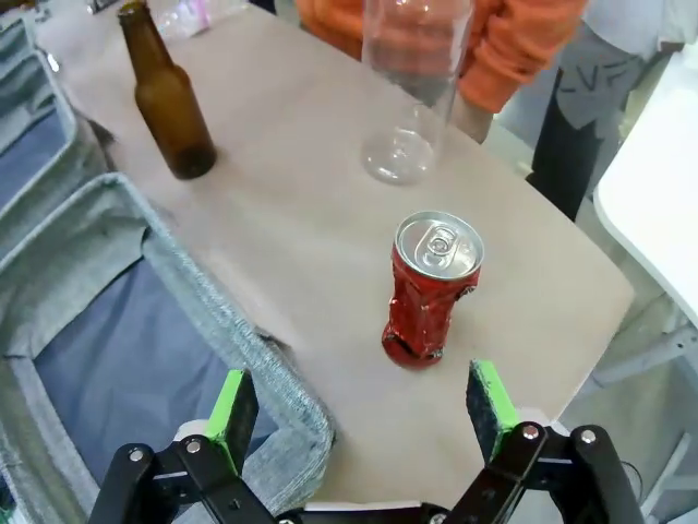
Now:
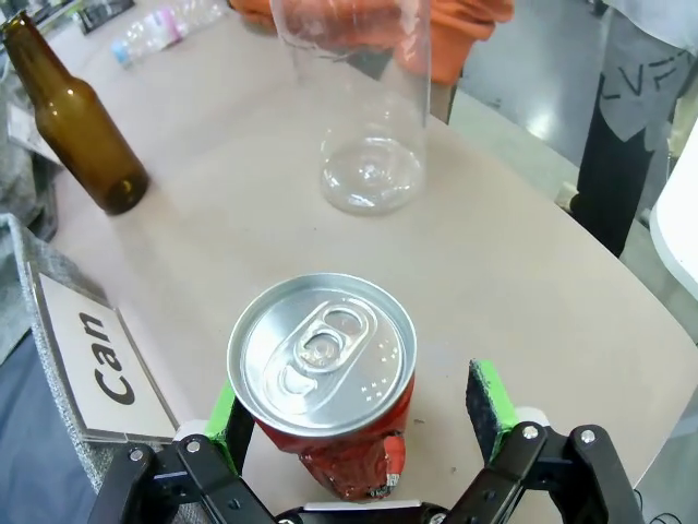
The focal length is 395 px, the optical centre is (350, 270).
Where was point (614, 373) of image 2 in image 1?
[570, 292]
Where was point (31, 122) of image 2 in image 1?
[76, 96]
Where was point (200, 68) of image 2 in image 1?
[236, 57]
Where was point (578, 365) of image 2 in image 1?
[545, 285]
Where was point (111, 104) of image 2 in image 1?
hidden
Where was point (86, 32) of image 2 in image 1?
[96, 11]
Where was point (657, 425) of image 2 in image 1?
[602, 328]
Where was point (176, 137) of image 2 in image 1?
[230, 117]
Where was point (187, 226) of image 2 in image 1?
[259, 189]
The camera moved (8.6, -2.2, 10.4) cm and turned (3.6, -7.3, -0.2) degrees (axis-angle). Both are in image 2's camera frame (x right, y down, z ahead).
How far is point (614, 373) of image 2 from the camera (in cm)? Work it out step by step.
Match in image 1: (570, 292)
Lens distortion: too large to triangulate
Estimated depth ~ 20.1 cm
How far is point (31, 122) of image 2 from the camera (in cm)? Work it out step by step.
Match in image 1: (76, 96)
Lens distortion: too large to triangulate
Estimated depth ~ 34.3 cm
